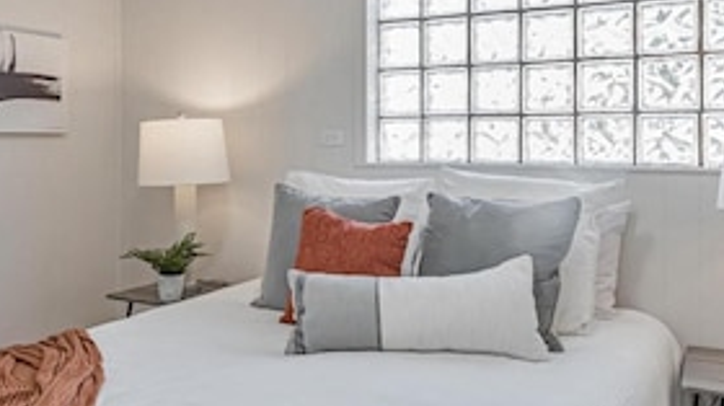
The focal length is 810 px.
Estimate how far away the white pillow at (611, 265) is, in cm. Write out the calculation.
Edge pixels: (617, 202), (598, 317)
Actual size ≈ 39.1 cm
Apparent size = sqrt((617 - 598)^2 + (317 - 202)^2) = 117 px
Depth = focal length * actual size / apparent size = 810 * 39.1 / 117 = 270.7 cm
